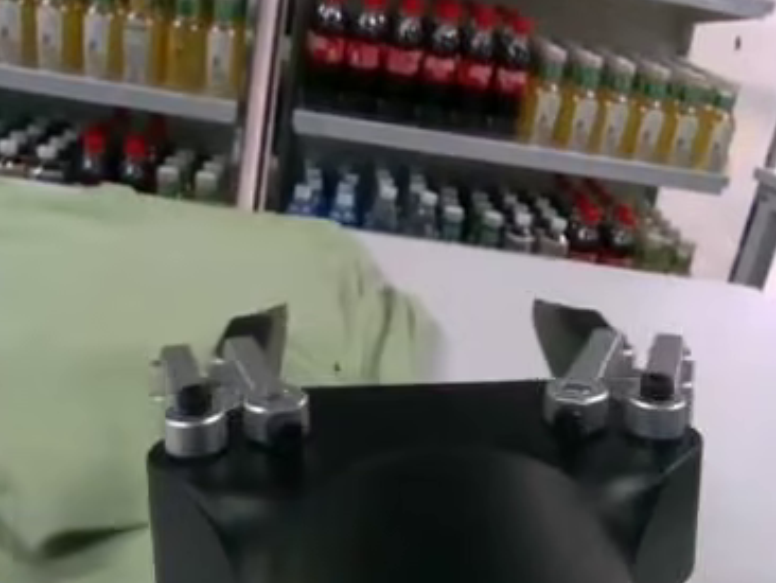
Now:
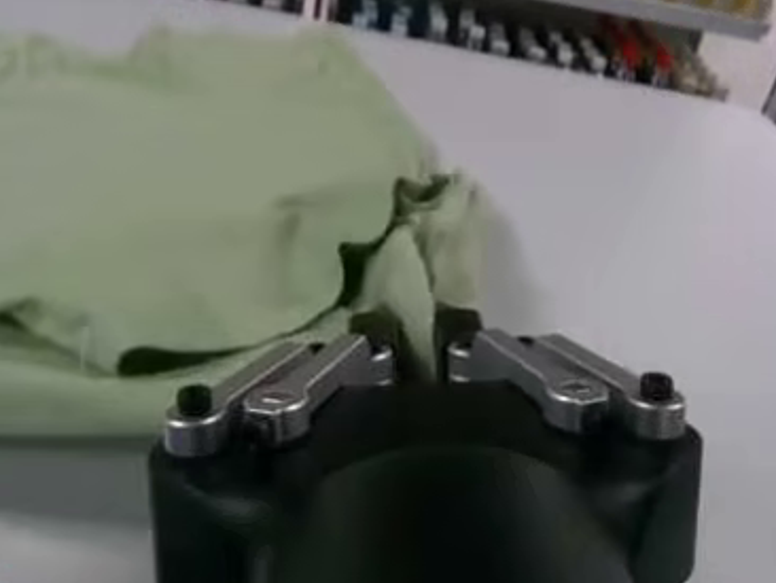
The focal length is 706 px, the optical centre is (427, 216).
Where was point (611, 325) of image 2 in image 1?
out of view
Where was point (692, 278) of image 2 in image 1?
out of view
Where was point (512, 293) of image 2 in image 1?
out of view
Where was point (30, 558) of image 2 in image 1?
out of view
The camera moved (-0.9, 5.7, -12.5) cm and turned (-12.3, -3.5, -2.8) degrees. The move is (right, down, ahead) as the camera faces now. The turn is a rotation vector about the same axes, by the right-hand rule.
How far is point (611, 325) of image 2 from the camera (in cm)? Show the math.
Same point in image 1: out of view, so can't triangulate
Depth: about 34.5 cm
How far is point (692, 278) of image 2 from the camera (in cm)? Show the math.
Same point in image 1: out of view, so can't triangulate
Depth: about 39.9 cm
